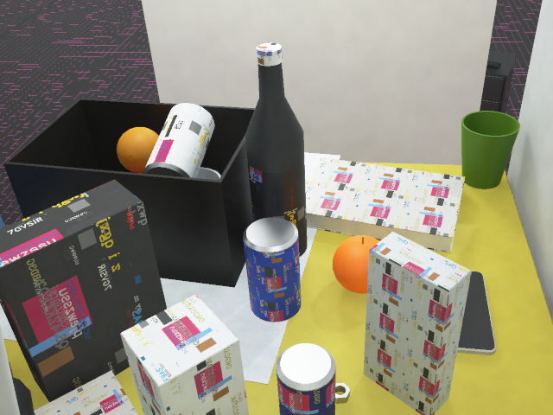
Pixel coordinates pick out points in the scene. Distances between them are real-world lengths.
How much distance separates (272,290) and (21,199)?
1.220ft

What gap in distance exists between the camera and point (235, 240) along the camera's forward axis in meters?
0.788

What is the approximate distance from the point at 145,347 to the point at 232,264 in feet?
0.990

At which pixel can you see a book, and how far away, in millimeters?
(384, 202), 901 millimeters

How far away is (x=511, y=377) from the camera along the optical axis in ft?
2.174

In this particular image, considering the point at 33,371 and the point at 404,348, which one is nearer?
the point at 404,348

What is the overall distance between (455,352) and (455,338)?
0.025m

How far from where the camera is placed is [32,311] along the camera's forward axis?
1.903 feet

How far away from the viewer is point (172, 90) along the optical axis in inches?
55.42

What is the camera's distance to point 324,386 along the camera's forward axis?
0.512 metres

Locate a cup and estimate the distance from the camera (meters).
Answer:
[486, 149], 0.914 meters

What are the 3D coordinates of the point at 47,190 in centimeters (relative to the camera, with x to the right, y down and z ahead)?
(-30.2, -2.2, 78.4)

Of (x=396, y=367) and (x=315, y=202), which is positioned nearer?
(x=396, y=367)

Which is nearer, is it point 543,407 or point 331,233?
point 543,407

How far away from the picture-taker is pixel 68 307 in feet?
1.992

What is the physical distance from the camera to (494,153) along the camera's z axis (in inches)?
36.10

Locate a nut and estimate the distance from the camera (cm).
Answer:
[344, 390], 65.5 cm

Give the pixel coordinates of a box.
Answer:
[79, 285]

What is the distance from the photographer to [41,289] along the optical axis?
57.7cm

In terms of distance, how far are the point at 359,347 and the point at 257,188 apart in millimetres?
241

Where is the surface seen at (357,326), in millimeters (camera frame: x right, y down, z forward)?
(101, 148, 737)
